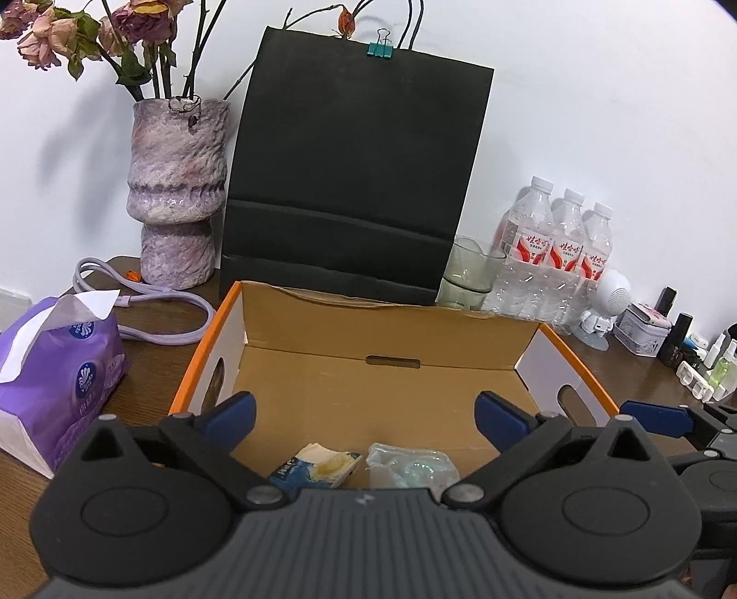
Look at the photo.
What is the Euclidean distance between point column 354, row 333 and point column 125, row 149?
(A) 0.910 m
(B) 0.456 m
(C) 0.644 m
B
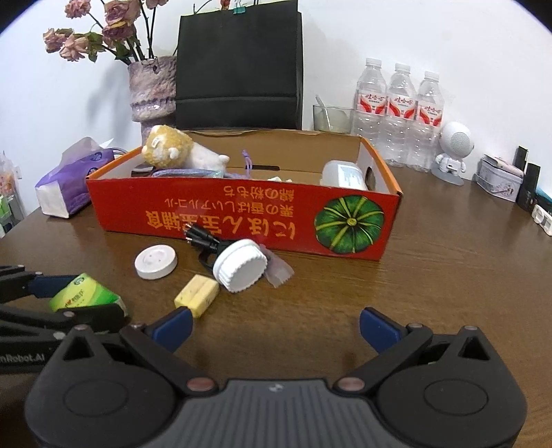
What is the Euclidean distance between point column 310, row 189 and point column 376, row 182?
(A) 0.113 m
(B) 0.167 m
A
